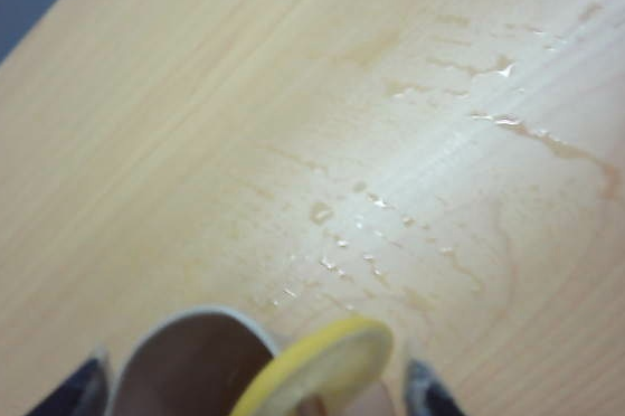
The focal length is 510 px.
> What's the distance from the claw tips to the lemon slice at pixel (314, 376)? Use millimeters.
32 mm, roughly.
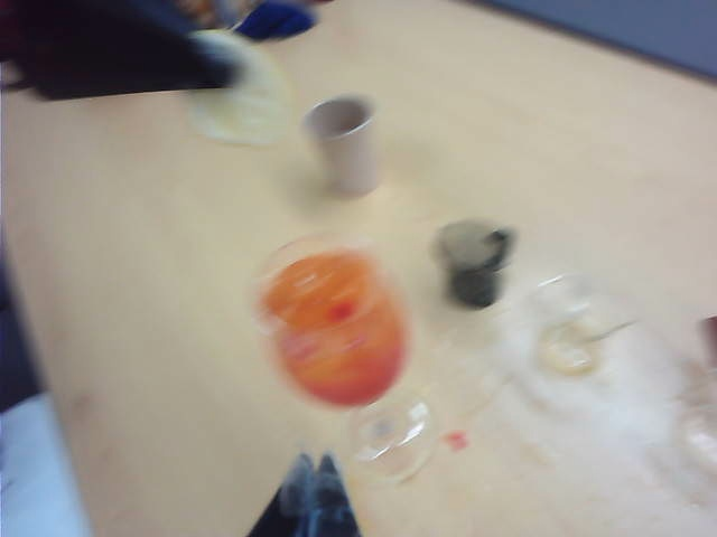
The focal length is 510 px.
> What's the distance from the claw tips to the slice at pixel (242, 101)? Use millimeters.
164 mm, roughly.
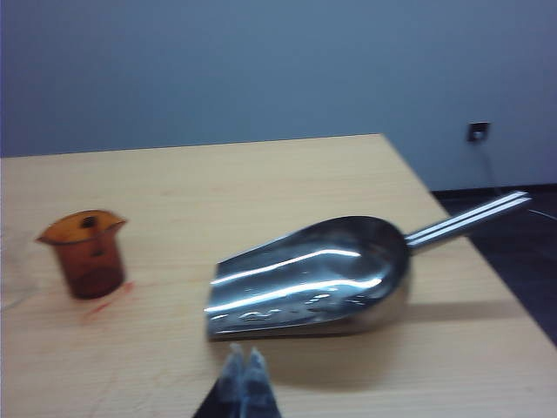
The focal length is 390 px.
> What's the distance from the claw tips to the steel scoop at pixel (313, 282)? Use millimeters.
241 mm, roughly.
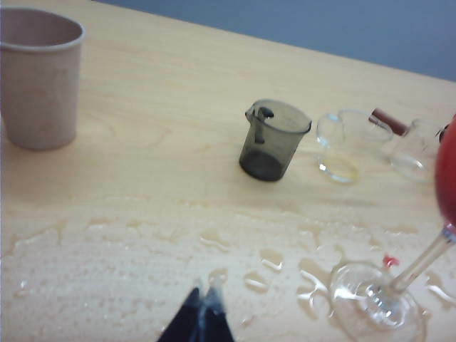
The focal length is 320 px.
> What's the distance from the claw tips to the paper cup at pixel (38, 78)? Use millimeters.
211 mm, roughly.
